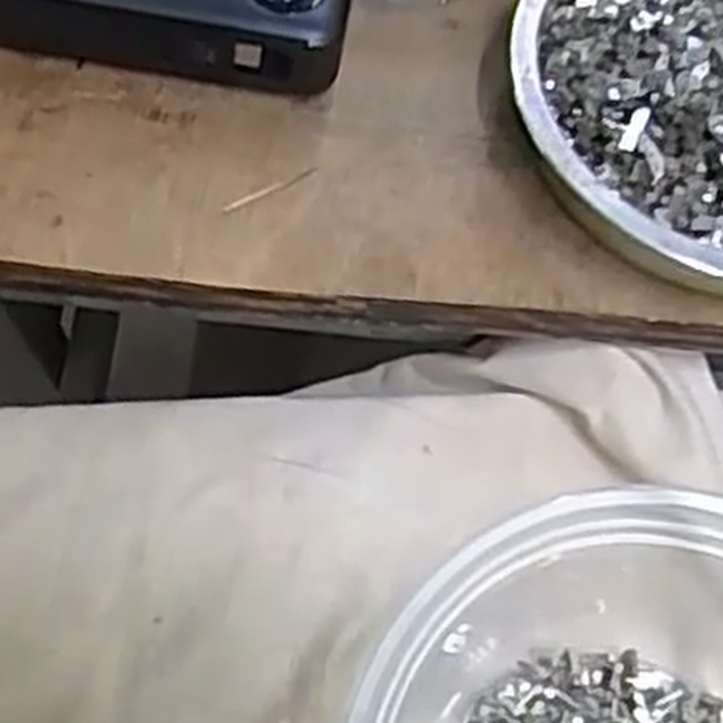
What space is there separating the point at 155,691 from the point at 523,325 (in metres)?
0.129

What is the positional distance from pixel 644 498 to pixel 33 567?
14.5 cm

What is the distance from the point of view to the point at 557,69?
1.004 ft

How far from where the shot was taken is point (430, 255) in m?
0.300

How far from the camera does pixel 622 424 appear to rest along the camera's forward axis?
31.2 centimetres

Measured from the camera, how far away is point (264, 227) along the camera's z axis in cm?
30.3

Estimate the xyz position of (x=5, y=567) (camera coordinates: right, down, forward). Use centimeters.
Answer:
(-8.7, 5.0, 28.2)

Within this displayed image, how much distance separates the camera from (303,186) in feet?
1.017

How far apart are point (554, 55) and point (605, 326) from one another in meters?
0.074

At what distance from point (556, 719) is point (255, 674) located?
0.236ft

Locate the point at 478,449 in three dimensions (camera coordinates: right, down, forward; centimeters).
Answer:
(3.2, 2.3, 31.7)

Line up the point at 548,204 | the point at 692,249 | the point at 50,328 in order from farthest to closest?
the point at 50,328
the point at 548,204
the point at 692,249

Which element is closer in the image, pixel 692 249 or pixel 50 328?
pixel 692 249

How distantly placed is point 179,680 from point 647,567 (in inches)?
4.73

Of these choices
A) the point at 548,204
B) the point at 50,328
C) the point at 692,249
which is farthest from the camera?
the point at 50,328

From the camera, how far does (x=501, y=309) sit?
301mm

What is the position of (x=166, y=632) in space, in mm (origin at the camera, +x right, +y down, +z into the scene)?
(-47, 64, 278)

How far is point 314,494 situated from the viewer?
30.2cm

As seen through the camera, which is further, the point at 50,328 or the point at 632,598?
the point at 50,328

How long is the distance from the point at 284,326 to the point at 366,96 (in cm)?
7.8

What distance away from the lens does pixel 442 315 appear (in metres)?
0.304

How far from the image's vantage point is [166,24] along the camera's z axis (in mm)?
303
